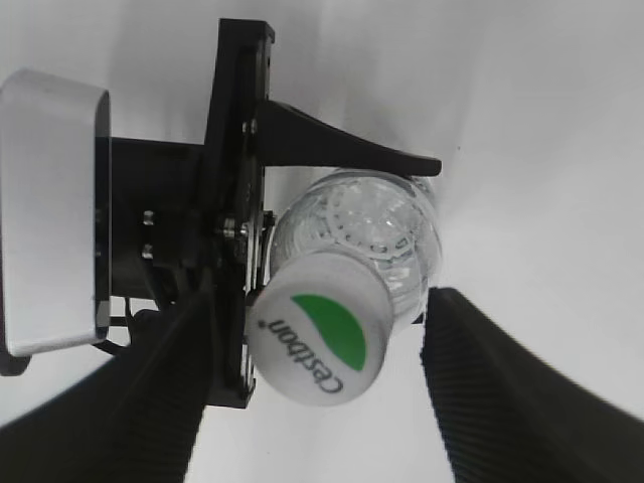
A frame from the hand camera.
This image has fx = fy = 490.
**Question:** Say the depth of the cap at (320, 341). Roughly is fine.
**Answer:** approximately 10 cm

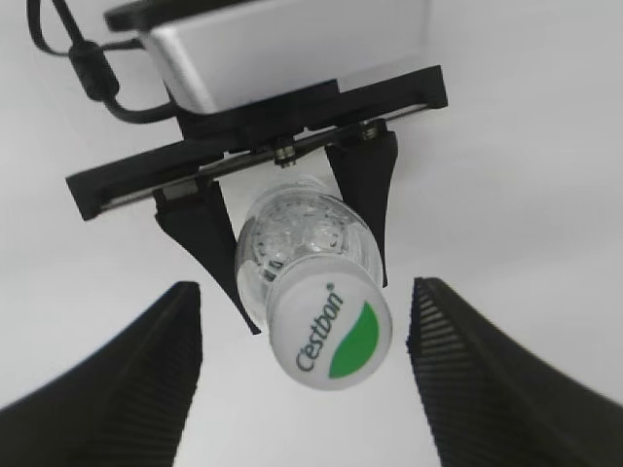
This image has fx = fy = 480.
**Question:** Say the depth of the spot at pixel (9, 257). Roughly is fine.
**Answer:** approximately 29 cm

